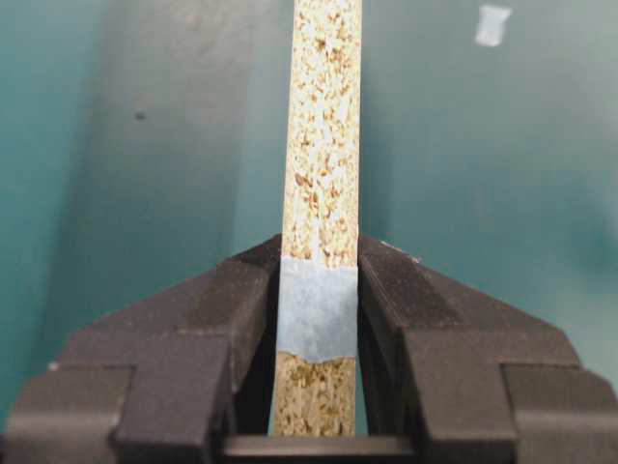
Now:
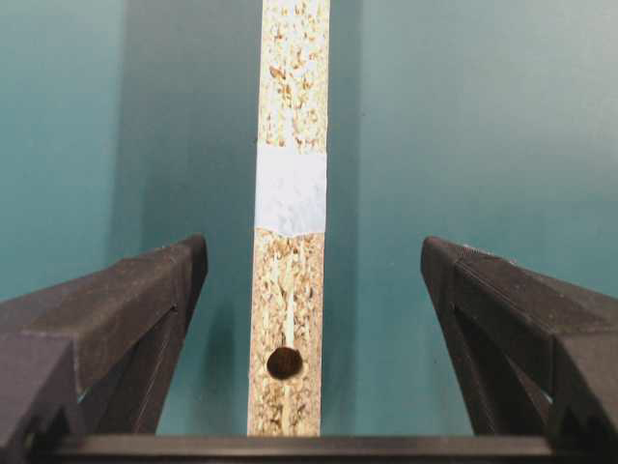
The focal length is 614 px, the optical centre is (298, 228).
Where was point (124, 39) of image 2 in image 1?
hidden
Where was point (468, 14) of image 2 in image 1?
[606, 190]
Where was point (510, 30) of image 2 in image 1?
out of view
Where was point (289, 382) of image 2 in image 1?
out of view
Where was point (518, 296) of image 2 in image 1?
on the gripper
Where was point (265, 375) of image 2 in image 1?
out of view
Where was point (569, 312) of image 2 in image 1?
on the gripper
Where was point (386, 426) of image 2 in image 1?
out of view
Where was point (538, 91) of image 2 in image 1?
out of view
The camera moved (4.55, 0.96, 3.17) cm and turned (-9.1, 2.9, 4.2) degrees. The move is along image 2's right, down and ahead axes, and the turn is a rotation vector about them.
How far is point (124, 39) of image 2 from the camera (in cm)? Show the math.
In image 1: hidden, so can't triangulate
Depth: about 18.4 cm
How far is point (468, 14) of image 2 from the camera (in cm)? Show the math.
In image 1: (606, 190)
Lens distortion: small
Corrected for the turn = (606, 190) rotated by (9.1, -2.9, -4.2) degrees = (568, 71)
Shift in x = 568 - 468 = 100 px
Pixels from centre = 568 - 298 = 270 px
Depth = (focal length * move right - pixels from centre * move ahead) / shift = (614 * 4.55 - 270 * 3.17) / 100 = (2793.7 - 855.9) / 100 = 1937.8 / 100 = 19.4 cm
